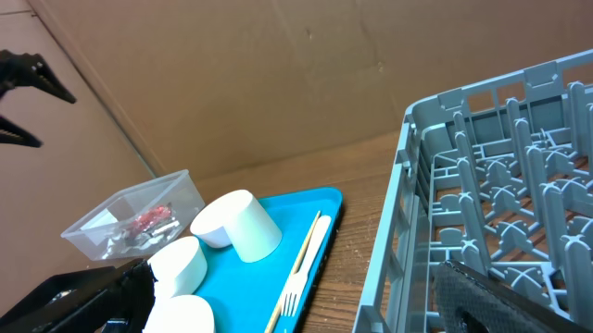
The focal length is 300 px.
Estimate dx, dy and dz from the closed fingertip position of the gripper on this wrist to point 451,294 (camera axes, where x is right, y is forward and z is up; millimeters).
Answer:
(46, -9, -3)

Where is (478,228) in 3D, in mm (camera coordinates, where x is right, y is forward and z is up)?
(147, 237, -51)

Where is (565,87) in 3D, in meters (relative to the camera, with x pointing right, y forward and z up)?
(0.322, 0.353, 0.093)

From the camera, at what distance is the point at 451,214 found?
32.4 cm

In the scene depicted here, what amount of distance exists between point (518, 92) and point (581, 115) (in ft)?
0.298

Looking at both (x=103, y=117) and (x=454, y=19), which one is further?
(x=103, y=117)

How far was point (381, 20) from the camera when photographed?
1.679ft

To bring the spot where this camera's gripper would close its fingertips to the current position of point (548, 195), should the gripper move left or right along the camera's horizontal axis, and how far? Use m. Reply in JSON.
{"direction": "right", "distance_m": 0.176}

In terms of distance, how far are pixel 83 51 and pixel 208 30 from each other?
45.7cm

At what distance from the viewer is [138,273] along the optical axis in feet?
0.285

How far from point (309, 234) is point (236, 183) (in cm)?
39.5

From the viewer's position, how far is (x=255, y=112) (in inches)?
28.40

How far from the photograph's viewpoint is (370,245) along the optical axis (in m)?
0.367

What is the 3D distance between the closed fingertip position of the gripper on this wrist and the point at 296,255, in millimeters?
323

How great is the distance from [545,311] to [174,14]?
30.32 inches

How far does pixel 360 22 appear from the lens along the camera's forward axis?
20.69 inches

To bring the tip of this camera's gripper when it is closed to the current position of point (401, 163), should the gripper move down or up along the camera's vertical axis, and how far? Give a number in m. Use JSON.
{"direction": "up", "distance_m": 0.037}

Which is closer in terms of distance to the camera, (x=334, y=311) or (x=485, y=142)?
(x=334, y=311)

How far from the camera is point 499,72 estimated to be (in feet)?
1.597

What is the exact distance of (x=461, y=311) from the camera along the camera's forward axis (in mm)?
81

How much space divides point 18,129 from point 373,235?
55.5 cm

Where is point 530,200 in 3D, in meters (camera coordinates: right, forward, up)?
(0.246, 0.309, -0.036)

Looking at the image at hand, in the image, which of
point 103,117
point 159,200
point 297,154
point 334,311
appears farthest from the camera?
point 103,117

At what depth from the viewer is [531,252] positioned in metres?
0.253

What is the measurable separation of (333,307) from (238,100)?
1.769ft

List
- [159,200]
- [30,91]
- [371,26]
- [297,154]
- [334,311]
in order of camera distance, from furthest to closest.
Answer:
[30,91]
[297,154]
[159,200]
[371,26]
[334,311]

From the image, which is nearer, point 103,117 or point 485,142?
point 485,142
